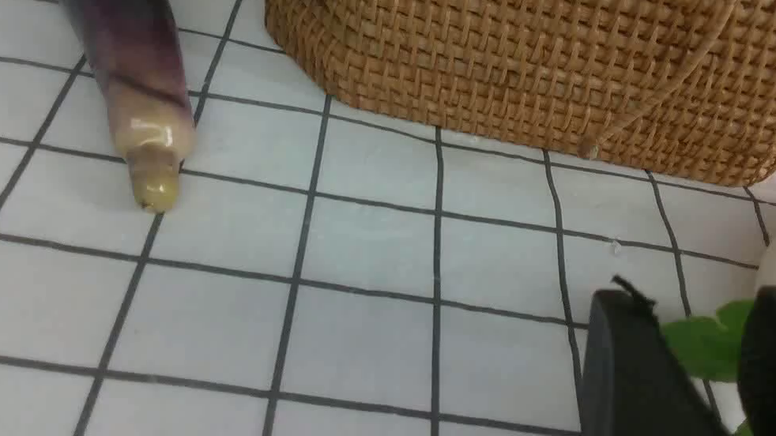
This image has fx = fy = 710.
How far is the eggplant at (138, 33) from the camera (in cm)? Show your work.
Actual span ≈ 3.4 cm
Opposite edges: (85, 55), (173, 19)
Span in pixels = √((173 - 85)² + (55 - 19)²) = 95 px
Distance from the camera = focal length × actual span / span in pixels = 710 × 3.4 / 95 = 25.4 cm
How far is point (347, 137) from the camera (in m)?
0.282
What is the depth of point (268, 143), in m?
0.270
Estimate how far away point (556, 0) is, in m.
0.245
